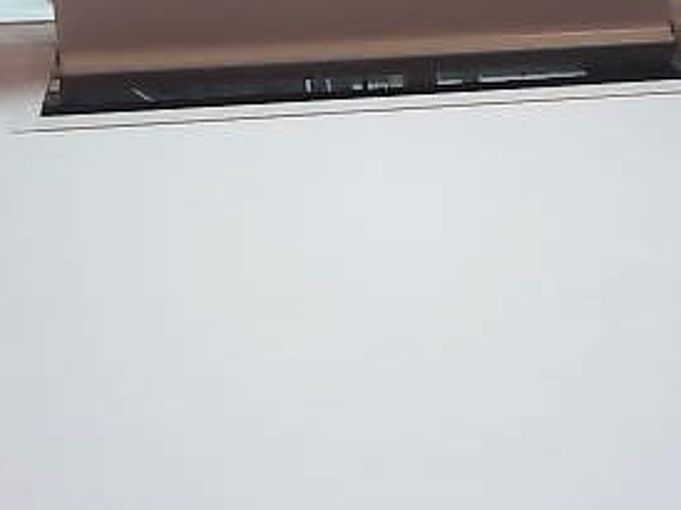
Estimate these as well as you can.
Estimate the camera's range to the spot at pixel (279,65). Close to 25.0 in.
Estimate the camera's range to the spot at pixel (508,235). Close to 18.3 in.
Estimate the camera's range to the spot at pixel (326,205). Close to 19.2 in.
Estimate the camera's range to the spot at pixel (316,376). Close to 15.4 in.
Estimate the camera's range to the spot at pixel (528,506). Close to 13.2 in.
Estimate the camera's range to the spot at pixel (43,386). Close to 15.3 in.
